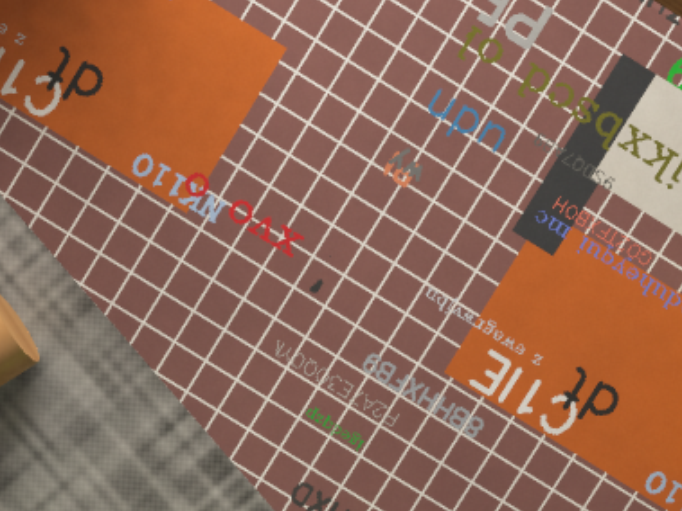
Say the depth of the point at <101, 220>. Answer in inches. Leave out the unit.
22.2

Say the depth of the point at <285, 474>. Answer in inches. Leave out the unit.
22.3

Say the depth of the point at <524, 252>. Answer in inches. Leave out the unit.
22.1

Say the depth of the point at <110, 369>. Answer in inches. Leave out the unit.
22.2

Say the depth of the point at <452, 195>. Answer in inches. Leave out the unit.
22.1

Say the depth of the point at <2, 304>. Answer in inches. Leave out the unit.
21.7

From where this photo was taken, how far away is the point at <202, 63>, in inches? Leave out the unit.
22.1

